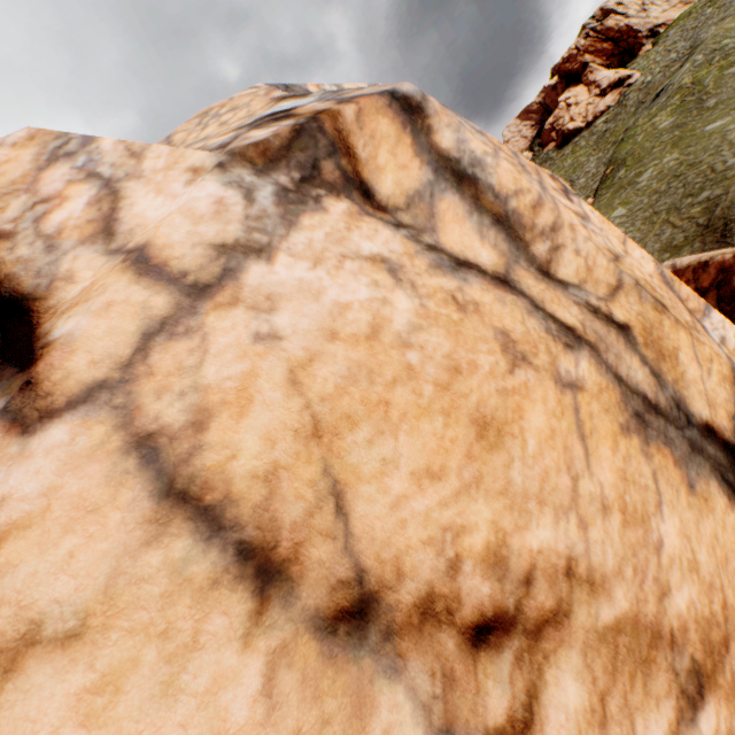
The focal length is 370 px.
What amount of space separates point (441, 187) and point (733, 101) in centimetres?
3175

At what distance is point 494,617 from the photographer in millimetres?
2752

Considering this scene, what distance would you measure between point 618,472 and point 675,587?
1243 mm

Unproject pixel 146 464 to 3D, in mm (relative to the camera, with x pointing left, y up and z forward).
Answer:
(1284, -564, 2135)

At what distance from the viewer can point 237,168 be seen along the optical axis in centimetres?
374

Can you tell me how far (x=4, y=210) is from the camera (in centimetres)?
333

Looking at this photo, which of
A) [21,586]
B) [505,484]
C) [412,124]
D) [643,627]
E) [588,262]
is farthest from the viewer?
[588,262]

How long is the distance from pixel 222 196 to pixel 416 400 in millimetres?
2605

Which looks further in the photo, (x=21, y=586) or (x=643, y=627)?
(x=643, y=627)

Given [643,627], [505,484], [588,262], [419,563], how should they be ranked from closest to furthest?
[419,563]
[505,484]
[643,627]
[588,262]

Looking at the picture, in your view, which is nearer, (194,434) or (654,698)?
(194,434)

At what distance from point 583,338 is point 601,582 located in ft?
8.58

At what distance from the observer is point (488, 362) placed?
11.7 feet

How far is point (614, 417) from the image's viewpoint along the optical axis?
4223 millimetres

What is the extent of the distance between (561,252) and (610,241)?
191 centimetres

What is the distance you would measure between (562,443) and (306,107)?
516 cm

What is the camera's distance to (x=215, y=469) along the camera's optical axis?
2203mm

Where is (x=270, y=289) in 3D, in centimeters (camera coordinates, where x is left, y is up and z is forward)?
(81, 64, 305)

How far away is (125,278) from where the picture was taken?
276 cm

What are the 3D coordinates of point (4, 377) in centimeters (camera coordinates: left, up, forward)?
(240, -6, 242)

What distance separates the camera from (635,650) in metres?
3.28

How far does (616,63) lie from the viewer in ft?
191

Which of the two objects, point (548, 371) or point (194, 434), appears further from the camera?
point (548, 371)
